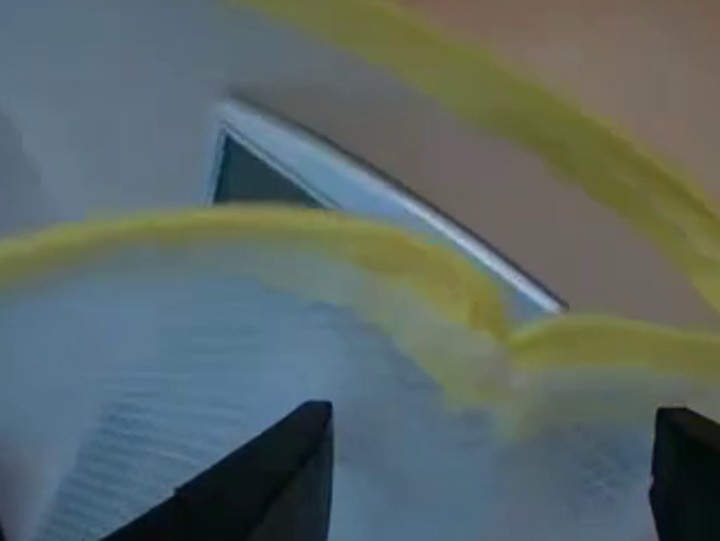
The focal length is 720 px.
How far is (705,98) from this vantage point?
277 millimetres

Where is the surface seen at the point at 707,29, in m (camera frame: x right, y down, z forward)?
(0.145, -0.100, 0.293)

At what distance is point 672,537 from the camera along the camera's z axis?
89 millimetres

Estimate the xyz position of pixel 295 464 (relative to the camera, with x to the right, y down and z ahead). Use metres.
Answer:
(-0.007, 0.022, 0.083)

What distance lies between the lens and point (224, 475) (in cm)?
7.9

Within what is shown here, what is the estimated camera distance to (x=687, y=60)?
0.289 meters

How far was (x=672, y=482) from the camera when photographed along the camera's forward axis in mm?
88

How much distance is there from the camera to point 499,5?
1.143ft

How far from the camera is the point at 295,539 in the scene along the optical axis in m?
0.082

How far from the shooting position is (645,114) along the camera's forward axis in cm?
28.3

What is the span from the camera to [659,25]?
0.304 meters
